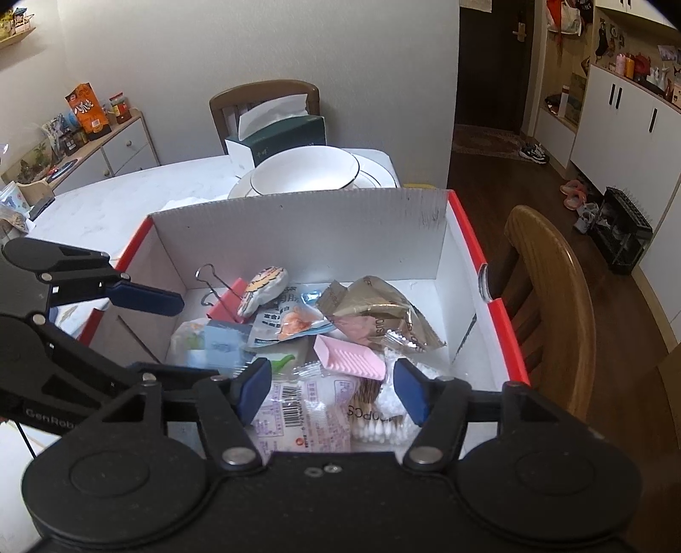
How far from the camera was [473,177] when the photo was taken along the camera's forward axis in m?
1.865

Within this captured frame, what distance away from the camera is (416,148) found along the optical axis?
1.157m

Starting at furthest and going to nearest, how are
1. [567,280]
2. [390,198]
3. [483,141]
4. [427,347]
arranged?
[483,141]
[567,280]
[390,198]
[427,347]

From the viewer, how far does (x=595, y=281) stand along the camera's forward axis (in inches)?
48.24

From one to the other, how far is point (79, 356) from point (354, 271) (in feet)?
0.827

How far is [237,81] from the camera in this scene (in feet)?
3.181

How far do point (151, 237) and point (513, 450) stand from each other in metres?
0.310

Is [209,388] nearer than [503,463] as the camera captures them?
No

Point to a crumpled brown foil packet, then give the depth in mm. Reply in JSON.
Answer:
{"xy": [375, 313], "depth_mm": 223}

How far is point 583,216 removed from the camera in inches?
57.56

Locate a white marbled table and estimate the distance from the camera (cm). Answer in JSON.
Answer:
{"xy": [111, 204], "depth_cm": 52.1}

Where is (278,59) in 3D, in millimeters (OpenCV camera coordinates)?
(-202, -833, 906)

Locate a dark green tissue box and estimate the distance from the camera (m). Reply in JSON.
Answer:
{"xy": [283, 136], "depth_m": 0.444}

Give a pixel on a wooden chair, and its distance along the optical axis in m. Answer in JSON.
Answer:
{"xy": [549, 298], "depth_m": 0.304}

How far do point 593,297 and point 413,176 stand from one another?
3.505ft

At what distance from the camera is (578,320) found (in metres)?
0.234

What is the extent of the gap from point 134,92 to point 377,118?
104.5 cm

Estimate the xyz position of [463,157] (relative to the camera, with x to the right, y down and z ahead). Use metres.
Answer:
(0.953, -0.984, 2.059)

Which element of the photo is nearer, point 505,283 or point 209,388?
point 209,388

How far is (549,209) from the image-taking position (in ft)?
5.314

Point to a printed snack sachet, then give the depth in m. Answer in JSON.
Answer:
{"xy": [294, 321], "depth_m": 0.258}

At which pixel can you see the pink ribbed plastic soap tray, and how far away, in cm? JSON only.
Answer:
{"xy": [351, 360], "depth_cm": 20.8}

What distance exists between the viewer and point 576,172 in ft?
5.685
